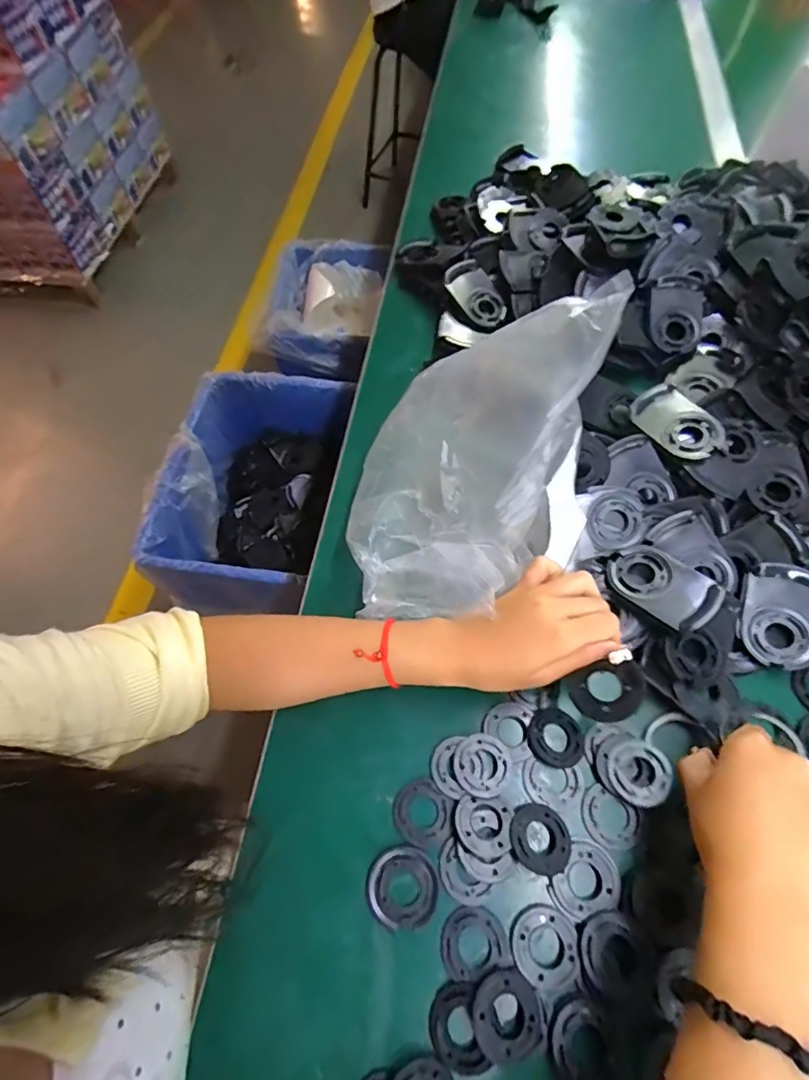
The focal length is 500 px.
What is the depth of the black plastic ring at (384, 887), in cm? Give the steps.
Edge pixels: (401, 845), (401, 928)
Actual size ≈ 5.9 cm
Size in the image = 928 - 845 = 83 px
Distance from the camera = focal length * actual size / size in the image = 500 * 5.9 / 83 = 35.5 cm
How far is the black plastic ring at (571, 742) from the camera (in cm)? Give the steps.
Edge pixels: (556, 707), (556, 768)
Actual size ≈ 4.8 cm
Size in the image = 768 - 707 = 61 px
Distance from the camera = focal length * actual size / size in the image = 500 * 4.8 / 61 = 39.3 cm
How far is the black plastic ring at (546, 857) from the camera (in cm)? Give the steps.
Edge pixels: (540, 804), (540, 875)
Actual size ≈ 5.1 cm
Size in the image = 875 - 804 = 71 px
Distance from the camera = focal length * actual size / size in the image = 500 * 5.1 / 71 = 35.9 cm
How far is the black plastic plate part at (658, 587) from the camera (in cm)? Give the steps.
Edge pixels: (609, 559), (712, 618)
Actual size ≈ 9.8 cm
Size in the image = sqrt((712 - 609)^2 + (618 - 559)^2) = 119 px
Distance from the camera = focal length * actual size / size in the image = 500 * 9.8 / 119 = 41.2 cm
